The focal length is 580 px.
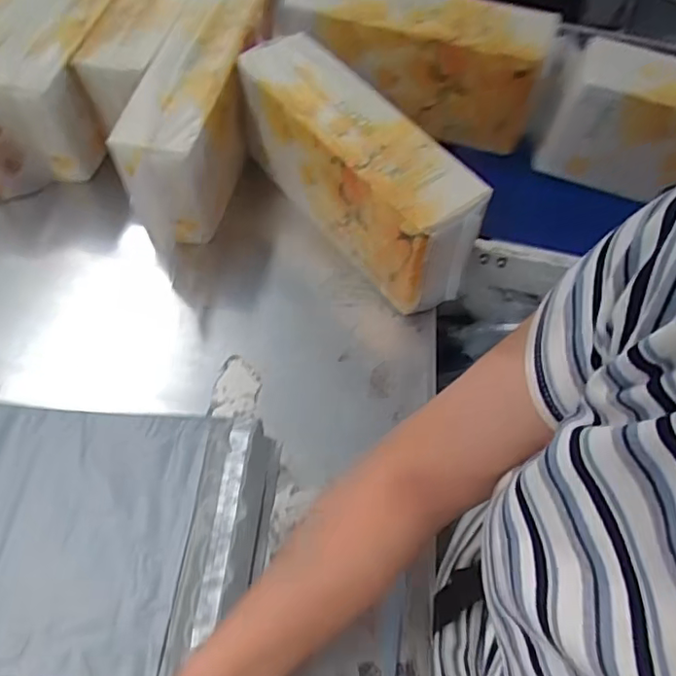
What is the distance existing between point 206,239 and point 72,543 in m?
0.34

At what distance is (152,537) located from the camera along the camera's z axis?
49.9cm

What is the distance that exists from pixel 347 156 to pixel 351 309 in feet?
0.52

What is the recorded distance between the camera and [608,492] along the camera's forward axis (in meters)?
0.23

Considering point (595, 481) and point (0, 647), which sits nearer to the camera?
point (595, 481)

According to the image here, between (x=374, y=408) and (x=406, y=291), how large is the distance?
0.388ft

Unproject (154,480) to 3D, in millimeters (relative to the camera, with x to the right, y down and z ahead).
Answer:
(-171, 132, 527)

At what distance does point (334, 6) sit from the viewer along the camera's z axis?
2.227 ft

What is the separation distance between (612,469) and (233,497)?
0.36 metres

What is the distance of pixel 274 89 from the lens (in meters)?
0.61

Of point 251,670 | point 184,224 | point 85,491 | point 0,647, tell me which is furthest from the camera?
point 184,224

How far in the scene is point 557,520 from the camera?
0.796 ft

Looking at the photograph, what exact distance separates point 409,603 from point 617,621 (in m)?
0.27

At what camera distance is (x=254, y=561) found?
490 mm

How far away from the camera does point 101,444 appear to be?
0.54 m

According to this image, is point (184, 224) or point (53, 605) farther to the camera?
point (184, 224)

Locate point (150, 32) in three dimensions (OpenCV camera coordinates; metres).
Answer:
(-0.214, -0.345, 0.671)

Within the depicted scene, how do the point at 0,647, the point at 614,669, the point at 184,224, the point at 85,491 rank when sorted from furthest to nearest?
the point at 184,224 → the point at 85,491 → the point at 0,647 → the point at 614,669

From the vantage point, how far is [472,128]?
2.307 ft

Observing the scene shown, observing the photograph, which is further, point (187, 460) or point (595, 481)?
point (187, 460)

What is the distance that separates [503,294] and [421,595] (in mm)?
384

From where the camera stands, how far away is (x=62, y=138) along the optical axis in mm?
658

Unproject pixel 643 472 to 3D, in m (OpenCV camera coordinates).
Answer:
(0.113, 0.050, 0.215)
